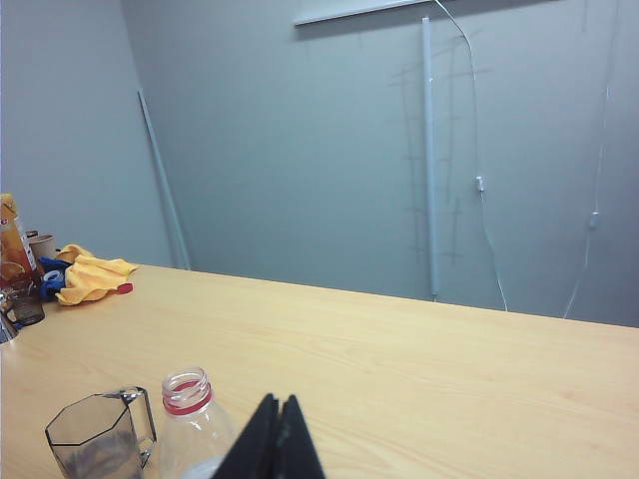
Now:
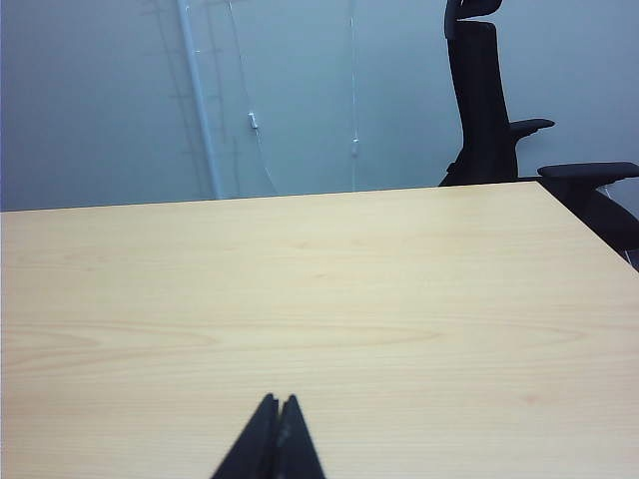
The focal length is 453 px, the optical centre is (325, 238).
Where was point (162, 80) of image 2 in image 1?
[398, 143]
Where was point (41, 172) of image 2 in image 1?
[287, 213]
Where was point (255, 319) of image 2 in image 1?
out of view
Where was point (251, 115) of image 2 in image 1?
[478, 178]
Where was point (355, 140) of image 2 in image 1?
[595, 212]
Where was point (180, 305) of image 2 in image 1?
[454, 443]
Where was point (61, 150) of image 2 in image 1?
[305, 197]
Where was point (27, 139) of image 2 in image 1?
[281, 186]
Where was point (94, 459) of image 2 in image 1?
out of view
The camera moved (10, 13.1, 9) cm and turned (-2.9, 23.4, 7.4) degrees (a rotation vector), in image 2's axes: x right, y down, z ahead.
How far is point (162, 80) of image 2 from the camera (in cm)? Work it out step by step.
Same point in image 1: (398, 143)
Lens distortion: small
With the camera's turn undone = (398, 143) rotated by (2.9, -23.4, -7.4) degrees = (195, 119)
Disparity in y = 119 - 80 = 39 px
Pixels from centre = 119 - 238 = -119 px
Depth = (focal length * move down - pixels from centre * move ahead) / disparity = (453 * 13.1 - (-119) * 9) / 39 = (5934.3 - (-1071)) / 39 = 7005.3 / 39 = 179.6 cm
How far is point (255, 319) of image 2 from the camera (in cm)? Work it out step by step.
Same point in image 1: out of view, so can't triangulate
Depth by eye: about 42.8 cm
